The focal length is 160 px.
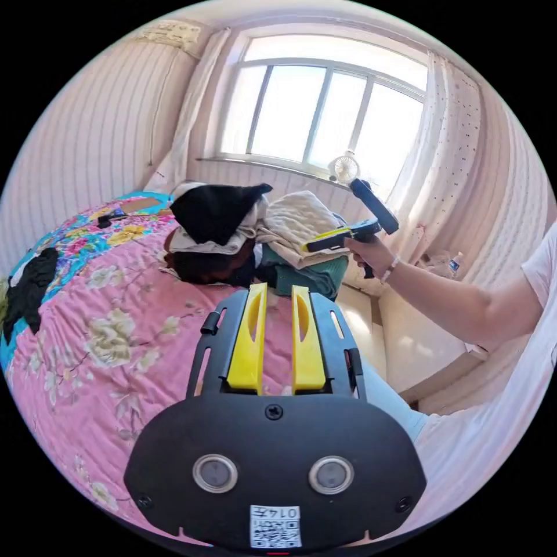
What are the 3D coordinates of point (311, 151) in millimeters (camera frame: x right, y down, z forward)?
(319, -1370, 1350)

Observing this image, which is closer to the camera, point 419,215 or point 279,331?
point 279,331

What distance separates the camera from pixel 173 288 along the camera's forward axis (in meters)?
0.47

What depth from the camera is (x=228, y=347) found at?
74 millimetres

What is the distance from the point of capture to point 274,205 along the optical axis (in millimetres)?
601

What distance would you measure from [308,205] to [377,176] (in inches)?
51.37

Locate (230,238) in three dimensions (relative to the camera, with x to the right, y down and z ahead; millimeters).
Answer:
(-154, -139, 476)

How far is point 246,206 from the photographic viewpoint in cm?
47.7

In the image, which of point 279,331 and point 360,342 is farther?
point 360,342

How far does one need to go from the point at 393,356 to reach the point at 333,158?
186.1 cm

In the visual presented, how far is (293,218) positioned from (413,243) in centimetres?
131.6

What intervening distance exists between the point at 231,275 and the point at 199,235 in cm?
16.6

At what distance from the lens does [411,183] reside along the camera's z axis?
0.94 m

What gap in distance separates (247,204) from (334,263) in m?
0.33

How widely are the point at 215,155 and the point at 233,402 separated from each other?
2.44 m

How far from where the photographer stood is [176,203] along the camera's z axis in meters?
0.44

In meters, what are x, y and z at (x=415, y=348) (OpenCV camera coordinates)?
(1.014, 0.489, 0.933)

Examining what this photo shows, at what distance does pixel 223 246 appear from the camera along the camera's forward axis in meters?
0.47

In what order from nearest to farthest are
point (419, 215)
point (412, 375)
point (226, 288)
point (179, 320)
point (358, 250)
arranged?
point (358, 250) → point (179, 320) → point (226, 288) → point (412, 375) → point (419, 215)

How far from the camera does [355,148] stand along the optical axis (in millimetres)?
1184

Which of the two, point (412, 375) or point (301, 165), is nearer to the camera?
point (412, 375)

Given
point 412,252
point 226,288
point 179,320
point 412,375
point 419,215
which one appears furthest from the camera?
point 412,252

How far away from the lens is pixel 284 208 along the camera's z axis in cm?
58.4
